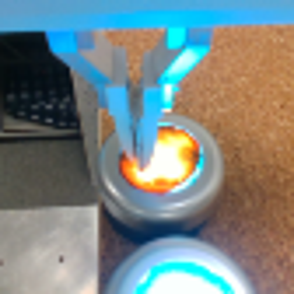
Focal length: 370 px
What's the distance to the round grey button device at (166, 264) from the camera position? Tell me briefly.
Roughly 0.16 m.
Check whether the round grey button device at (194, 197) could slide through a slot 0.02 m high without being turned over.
No.
